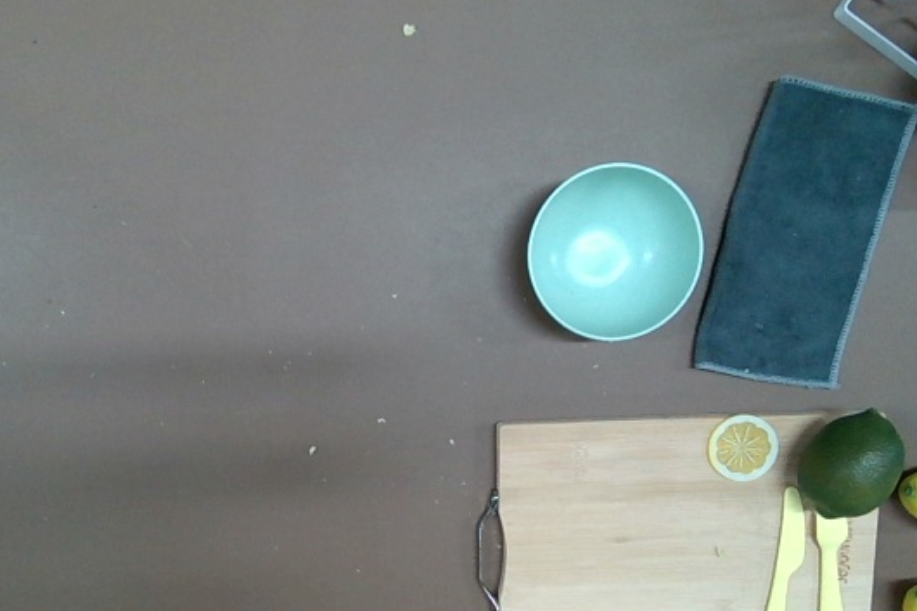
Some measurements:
Operator: Should a person facing the camera turn left to look at the lemon slice seen at (743, 450)?
1: no
2: yes
Robot: 2
Operator: Which way should the camera pan to push the cutting board seen at (630, 542) further from the centre of the view, left or right?
1: right
2: left
Robot: 2
Operator: Within the frame, could more equal-width items be lined up side by side to the right of the lemon slice seen at (743, 450) than to its left?
1: yes
2: no
Robot: 2
Operator: Suppose the robot wants the cutting board seen at (630, 542) dead centre in its view. Should it rotate the camera left or right?
1: left
2: right
Robot: 2
